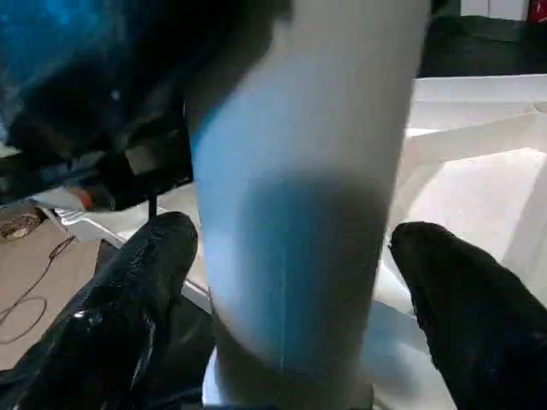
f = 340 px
the spot at pixel column 139, row 191 depth from viewpoint (centimetres)	16.5
